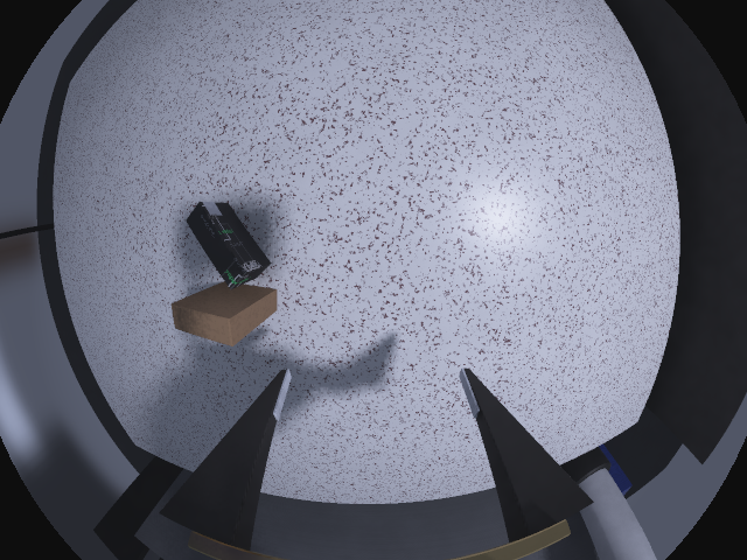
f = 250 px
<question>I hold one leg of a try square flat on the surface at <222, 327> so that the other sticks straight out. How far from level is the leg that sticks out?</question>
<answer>89°.</answer>
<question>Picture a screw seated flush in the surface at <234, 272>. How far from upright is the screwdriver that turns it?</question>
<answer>1°.</answer>
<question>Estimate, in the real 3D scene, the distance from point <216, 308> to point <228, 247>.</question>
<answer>3.8 cm.</answer>
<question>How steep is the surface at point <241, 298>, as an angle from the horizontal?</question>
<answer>90°.</answer>
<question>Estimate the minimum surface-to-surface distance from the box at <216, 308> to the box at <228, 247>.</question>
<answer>0.6 cm.</answer>
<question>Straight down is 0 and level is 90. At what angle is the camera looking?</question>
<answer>14°.</answer>
